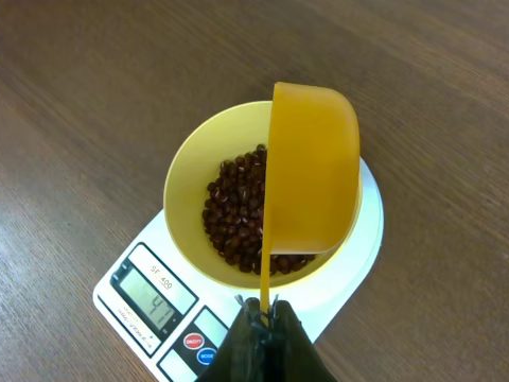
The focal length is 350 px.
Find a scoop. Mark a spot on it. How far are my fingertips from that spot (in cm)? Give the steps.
Where the fingertips would meet: at (270, 316), depth ≈ 9.5 cm
Scoop: at (313, 139), depth ≈ 10.6 cm
Forward = object depth − fingertip depth = 10.6 − 9.5 = 1.1 cm
Right of the fingertips ≈ 1.3 cm
Down from the fingertips ≈ -5.0 cm
Distance = √(forward² + right² + down²) = √(1.1² + 1.3² + (-5.0)²) = 5.3 cm
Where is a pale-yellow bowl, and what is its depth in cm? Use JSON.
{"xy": [228, 136], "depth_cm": 24.1}
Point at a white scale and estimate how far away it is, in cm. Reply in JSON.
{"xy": [170, 309], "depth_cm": 25.4}
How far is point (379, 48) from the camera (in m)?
0.33
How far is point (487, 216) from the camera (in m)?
0.27
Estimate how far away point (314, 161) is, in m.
0.10
